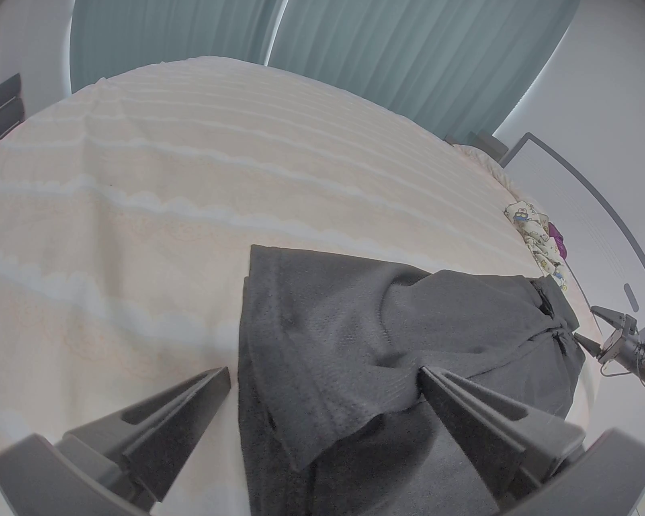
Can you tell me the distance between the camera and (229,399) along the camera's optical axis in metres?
0.07

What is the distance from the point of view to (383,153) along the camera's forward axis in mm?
345

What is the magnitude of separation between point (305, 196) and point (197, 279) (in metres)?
0.11

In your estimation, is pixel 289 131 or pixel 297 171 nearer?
pixel 297 171

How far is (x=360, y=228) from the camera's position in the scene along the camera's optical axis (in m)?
0.18

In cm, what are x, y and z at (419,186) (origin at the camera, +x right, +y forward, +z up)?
(15.4, 30.7, 11.5)

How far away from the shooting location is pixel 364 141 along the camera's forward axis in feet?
1.15

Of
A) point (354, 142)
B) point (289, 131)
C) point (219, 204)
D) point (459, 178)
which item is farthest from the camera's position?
point (459, 178)

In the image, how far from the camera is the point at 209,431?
61 millimetres

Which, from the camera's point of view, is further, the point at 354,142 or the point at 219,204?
the point at 354,142

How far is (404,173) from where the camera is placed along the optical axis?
315 mm

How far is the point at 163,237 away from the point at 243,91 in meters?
0.41

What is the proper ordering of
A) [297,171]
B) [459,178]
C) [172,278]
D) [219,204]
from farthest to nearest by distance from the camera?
[459,178]
[297,171]
[219,204]
[172,278]

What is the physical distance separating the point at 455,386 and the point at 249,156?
0.23m

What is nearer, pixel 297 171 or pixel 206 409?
pixel 206 409

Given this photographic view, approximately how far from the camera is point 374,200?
21.8cm

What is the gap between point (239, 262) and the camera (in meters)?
0.12

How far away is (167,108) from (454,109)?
1832 millimetres

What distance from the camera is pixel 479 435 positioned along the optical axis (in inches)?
1.67

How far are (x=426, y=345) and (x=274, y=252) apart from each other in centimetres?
11.1

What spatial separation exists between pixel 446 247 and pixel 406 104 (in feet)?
4.97

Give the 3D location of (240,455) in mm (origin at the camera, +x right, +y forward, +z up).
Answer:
(-33, 59, -78)

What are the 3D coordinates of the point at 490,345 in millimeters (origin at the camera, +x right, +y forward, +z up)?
(140, 135, -71)
